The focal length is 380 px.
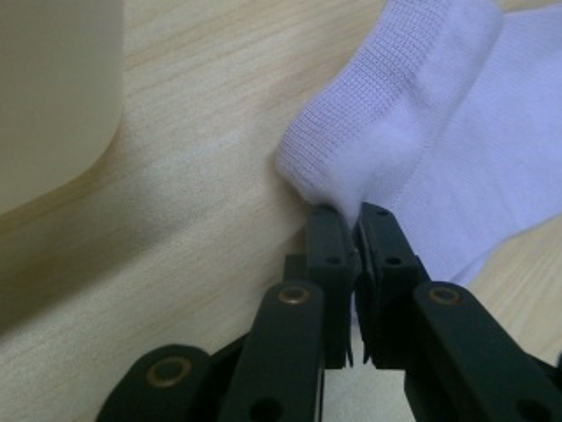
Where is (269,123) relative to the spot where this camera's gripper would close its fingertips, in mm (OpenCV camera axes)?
(-22, -34, 3)

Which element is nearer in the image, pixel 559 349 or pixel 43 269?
pixel 43 269

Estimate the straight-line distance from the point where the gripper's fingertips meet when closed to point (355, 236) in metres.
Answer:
0.018

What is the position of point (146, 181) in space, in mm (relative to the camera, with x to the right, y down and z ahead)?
(-34, -7, 102)

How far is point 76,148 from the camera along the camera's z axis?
0.284ft

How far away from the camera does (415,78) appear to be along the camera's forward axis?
99mm

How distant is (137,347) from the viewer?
0.310 feet

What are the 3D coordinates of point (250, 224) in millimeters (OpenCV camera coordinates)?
(-8, 4, 108)

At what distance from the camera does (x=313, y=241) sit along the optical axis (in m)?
0.083

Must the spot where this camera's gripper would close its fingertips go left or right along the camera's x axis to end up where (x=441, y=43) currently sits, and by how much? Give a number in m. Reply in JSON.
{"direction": "right", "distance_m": 0.025}

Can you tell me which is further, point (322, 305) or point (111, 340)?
point (111, 340)

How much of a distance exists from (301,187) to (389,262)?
0.101 feet

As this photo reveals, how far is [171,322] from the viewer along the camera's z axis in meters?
0.098

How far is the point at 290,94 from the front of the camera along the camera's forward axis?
12.0 centimetres

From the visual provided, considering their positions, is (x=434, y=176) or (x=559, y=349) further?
(x=559, y=349)

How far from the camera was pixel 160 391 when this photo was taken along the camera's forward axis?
0.054 meters

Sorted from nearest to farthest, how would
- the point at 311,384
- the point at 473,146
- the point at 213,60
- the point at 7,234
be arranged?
the point at 311,384 < the point at 7,234 < the point at 213,60 < the point at 473,146

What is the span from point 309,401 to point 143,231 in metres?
0.066

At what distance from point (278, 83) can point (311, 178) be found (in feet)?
0.139

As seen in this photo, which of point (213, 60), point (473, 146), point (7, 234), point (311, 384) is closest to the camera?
point (311, 384)

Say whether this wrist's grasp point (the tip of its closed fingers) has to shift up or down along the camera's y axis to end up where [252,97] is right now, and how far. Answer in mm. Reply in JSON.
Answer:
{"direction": "up", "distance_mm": 41}

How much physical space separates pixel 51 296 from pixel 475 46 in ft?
0.430

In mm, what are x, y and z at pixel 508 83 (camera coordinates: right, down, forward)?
(90, -51, 144)

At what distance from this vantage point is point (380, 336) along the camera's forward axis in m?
0.077

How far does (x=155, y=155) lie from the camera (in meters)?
0.103

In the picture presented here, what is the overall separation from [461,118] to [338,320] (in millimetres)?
97
